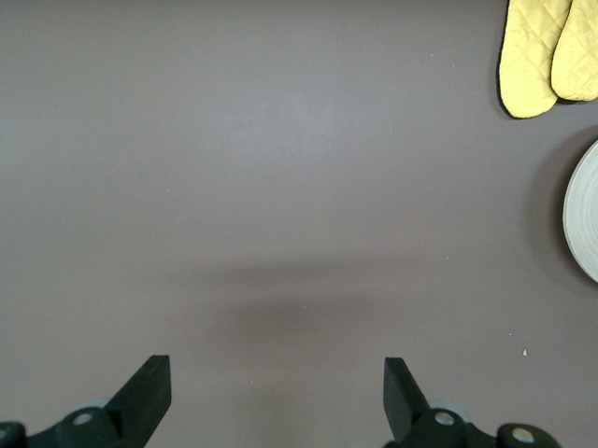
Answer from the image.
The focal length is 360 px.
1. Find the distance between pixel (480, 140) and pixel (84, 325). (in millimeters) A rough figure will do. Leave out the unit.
733
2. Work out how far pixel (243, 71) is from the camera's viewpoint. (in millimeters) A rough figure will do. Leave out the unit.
566
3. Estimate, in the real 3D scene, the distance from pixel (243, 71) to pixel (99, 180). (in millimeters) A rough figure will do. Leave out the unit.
292
